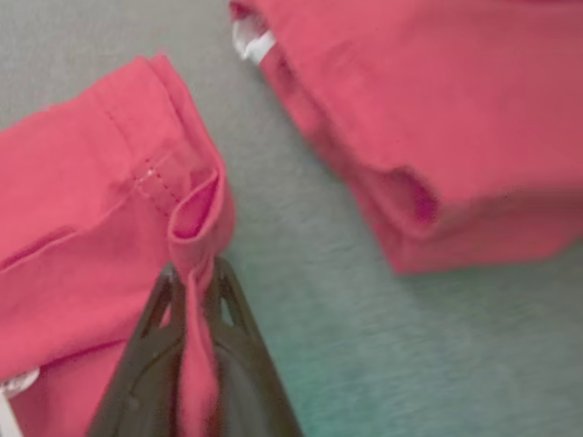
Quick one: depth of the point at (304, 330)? The point at (304, 330) has a depth from the camera of 14 cm.
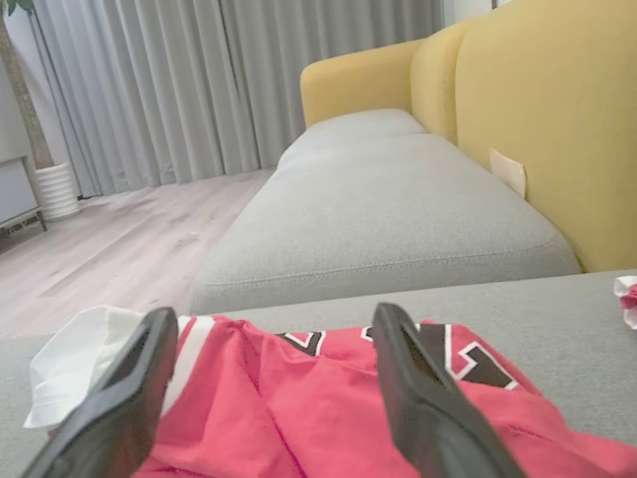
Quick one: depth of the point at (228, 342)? The point at (228, 342) has a depth from the camera of 26 cm.
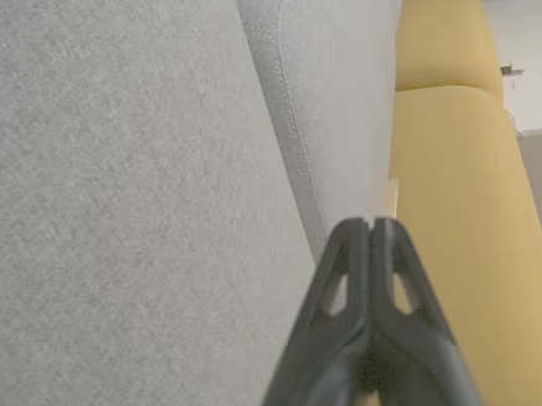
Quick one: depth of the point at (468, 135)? The point at (468, 135) has a depth from the camera of 146 cm.
